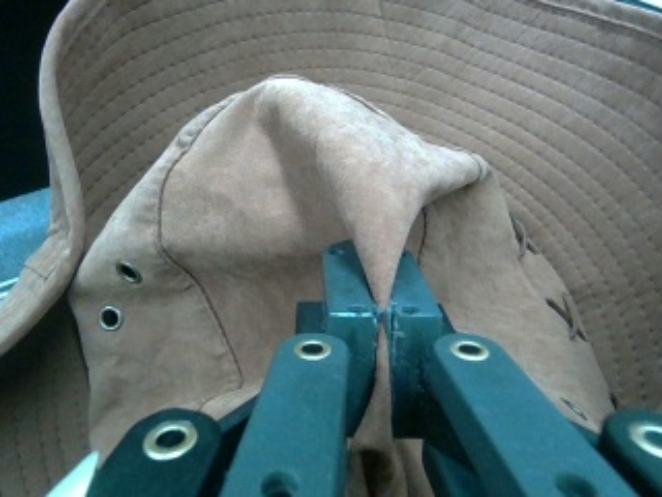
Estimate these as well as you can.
Q1. Please tell me the depth of pixel (7, 214) as seen from the camera.
(1) 271 centimeters
(2) 81 centimeters
(3) 496 centimeters
(4) 148 centimeters
A1. (4)

Q2. So is pixel (29, 201) further from the camera than 330 centimeters, would you say?
(1) No
(2) Yes
A2. (1)

Q3. distance from camera to pixel (38, 228)?
(1) 145 centimeters
(2) 74 centimeters
A3. (1)

Q4. Depth estimate for pixel (27, 230), please.
(1) 260 centimeters
(2) 144 centimeters
A4. (2)

